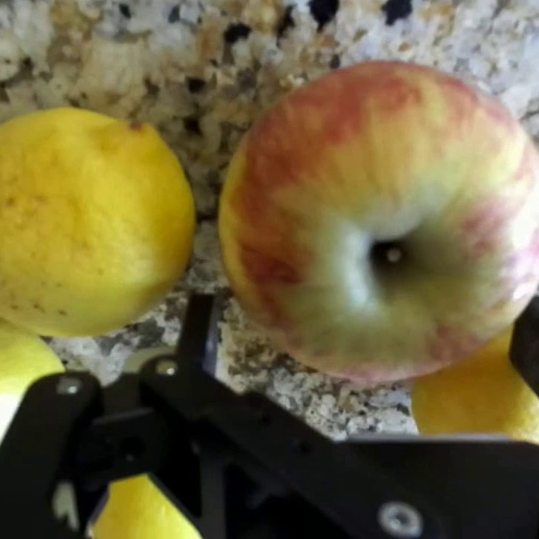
Question: To pick up the apple, how wide is it across, in inches?
Answer: The apple: about 3.1 in.

Question: Looking at this photo, what's the depth of the apple, in inches?
Answer: I'd say 4.8 in.

